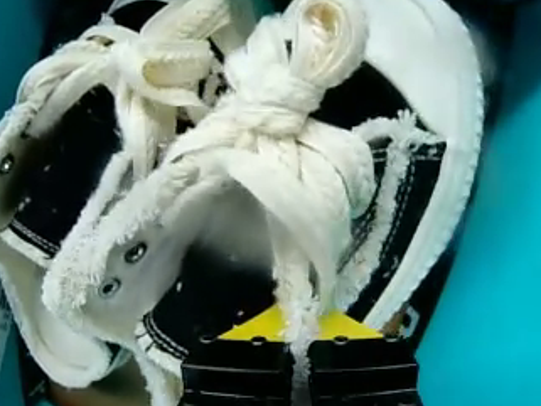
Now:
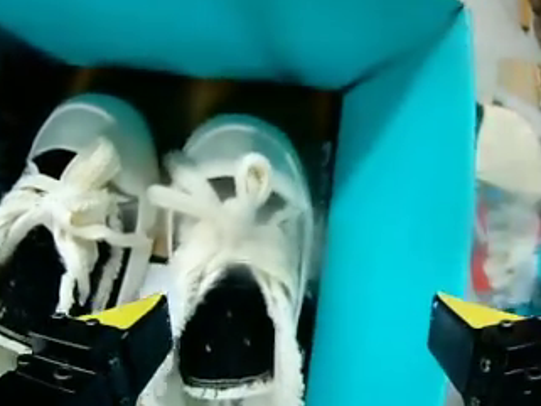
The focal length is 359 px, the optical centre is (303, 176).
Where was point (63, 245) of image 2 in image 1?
[125, 112]
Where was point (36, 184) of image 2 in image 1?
[106, 33]
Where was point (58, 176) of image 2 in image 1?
[138, 27]
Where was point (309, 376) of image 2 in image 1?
[417, 348]
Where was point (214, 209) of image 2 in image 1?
moved
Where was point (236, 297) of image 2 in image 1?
moved
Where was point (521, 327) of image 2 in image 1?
on the gripper
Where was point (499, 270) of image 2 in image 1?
out of view
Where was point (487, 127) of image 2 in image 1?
out of view
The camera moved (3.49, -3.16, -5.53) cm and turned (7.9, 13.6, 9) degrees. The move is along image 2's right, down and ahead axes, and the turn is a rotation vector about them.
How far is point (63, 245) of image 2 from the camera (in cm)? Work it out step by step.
Same point in image 1: (125, 112)
Lens distortion: too large to triangulate
Estimated depth ≈ 15.4 cm
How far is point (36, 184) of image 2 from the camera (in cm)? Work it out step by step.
Same point in image 1: (106, 33)
Lens distortion: too large to triangulate
Estimated depth ≈ 16.0 cm
